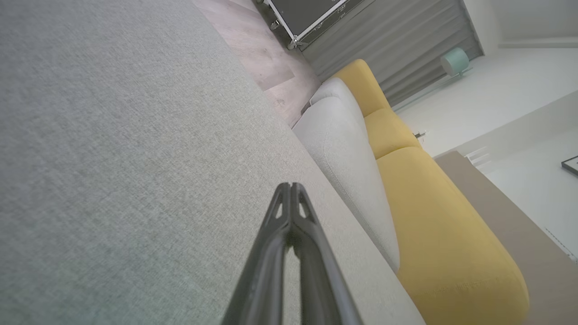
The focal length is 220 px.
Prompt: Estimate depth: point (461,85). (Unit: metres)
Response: About 2.53 m.

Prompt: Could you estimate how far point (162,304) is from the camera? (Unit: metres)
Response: Looks like 0.11 m.

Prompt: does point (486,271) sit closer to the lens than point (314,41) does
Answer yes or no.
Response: Yes.

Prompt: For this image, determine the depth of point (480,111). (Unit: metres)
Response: 1.88 m, roughly.

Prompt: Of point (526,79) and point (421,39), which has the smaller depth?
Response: It's point (526,79).

